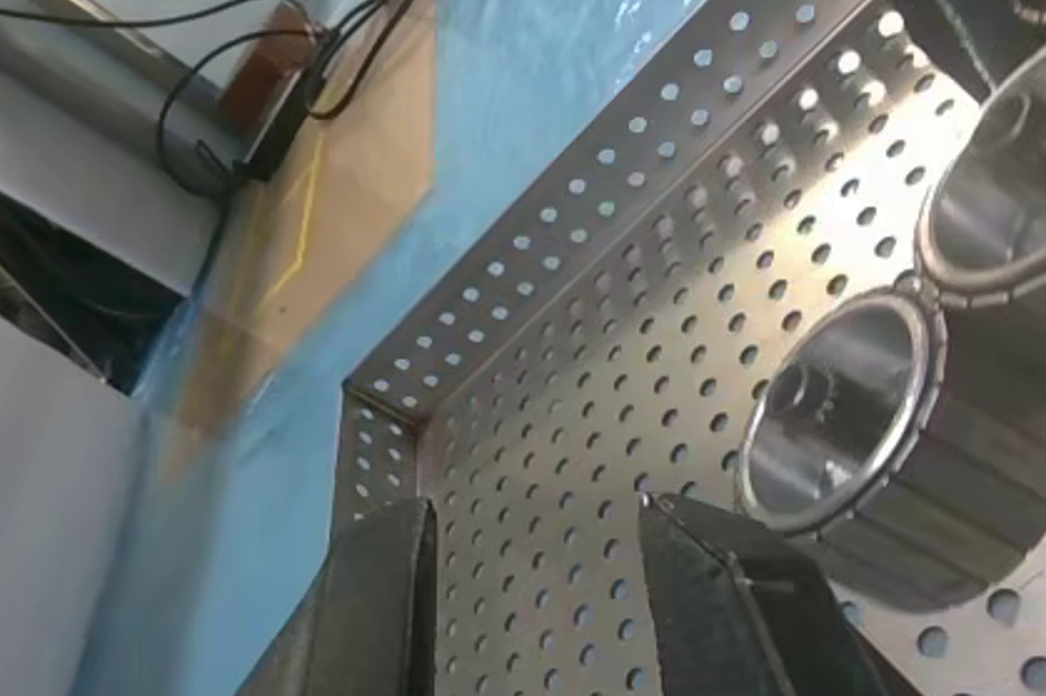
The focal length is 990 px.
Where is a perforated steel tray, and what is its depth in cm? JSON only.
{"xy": [587, 362], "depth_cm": 33.3}
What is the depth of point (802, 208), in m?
0.276
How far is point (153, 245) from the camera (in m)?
0.983
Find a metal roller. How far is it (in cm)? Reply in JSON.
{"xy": [909, 452], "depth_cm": 10.3}
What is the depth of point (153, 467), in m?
0.801
